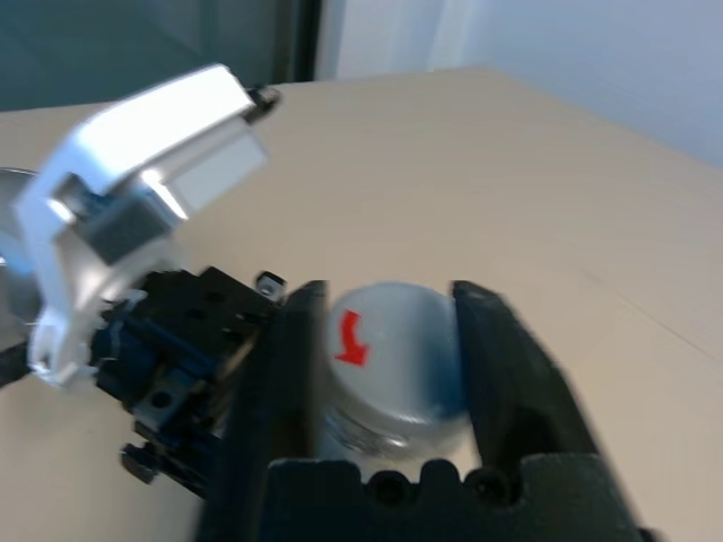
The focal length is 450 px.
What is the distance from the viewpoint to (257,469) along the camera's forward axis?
0.073 m

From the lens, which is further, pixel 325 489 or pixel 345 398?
pixel 345 398

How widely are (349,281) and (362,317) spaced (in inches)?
10.61

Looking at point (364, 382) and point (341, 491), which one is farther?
point (364, 382)

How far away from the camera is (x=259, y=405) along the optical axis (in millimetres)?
84

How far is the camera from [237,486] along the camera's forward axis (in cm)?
7.0

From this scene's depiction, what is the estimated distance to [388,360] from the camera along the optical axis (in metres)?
0.122

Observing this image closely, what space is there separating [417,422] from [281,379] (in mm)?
41

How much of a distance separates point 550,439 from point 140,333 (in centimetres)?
12.6

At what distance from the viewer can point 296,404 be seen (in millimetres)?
84

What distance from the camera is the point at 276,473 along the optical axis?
61mm

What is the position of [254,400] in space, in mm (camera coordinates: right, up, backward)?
(-19, -25, -85)

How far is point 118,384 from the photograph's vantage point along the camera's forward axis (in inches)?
5.64

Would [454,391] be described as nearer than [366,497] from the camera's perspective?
No

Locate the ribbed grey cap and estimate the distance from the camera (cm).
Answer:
(390, 355), 12.3 cm

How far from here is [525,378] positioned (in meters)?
0.089

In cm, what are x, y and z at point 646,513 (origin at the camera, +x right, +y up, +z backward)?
(18.3, -15.2, -27.6)

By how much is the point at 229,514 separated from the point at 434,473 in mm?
31
